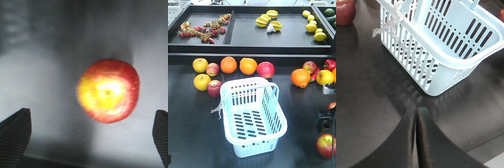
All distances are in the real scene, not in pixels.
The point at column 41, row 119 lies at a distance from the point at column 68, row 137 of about 0.052 metres.
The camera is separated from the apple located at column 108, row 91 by 0.178 metres.
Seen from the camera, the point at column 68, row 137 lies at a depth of 0.289 metres.
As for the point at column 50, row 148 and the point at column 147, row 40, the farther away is the point at column 50, row 148.
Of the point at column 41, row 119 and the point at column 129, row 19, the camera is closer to the point at column 129, row 19.
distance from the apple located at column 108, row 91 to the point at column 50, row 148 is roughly 0.176 metres
